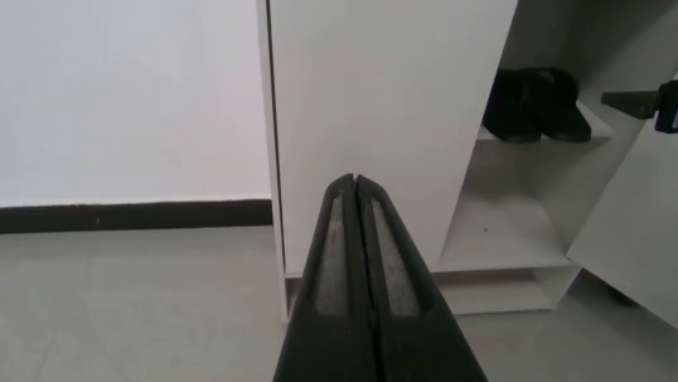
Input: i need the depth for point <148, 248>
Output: Maybe 0.687 metres.
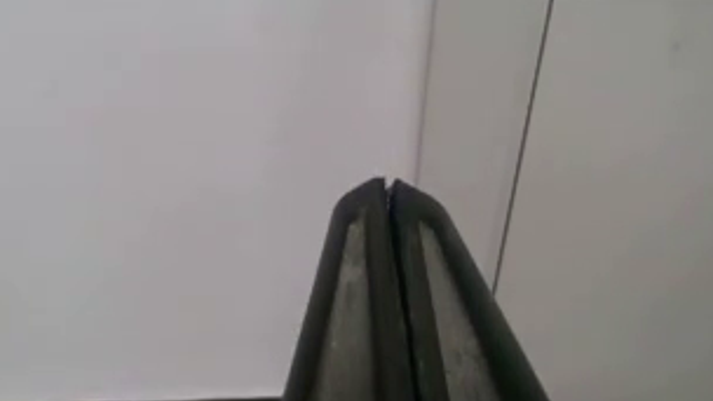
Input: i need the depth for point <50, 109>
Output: Maybe 0.638 metres.
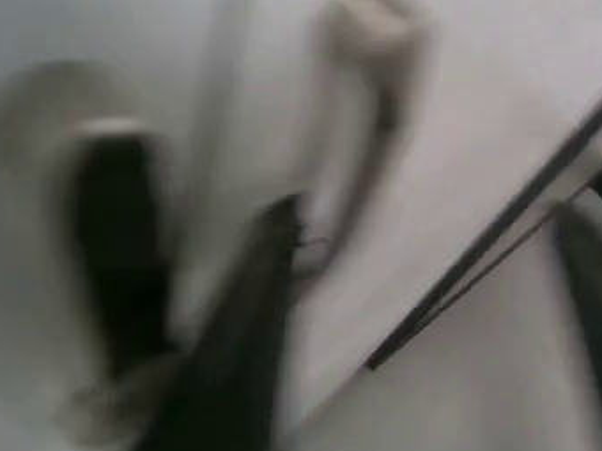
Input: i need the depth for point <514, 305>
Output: Maybe 0.862 metres.
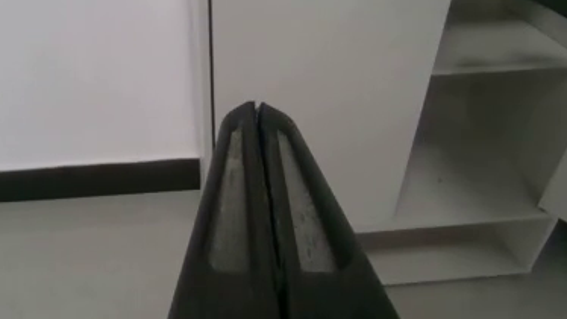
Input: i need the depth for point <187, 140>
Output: Maybe 0.725 metres.
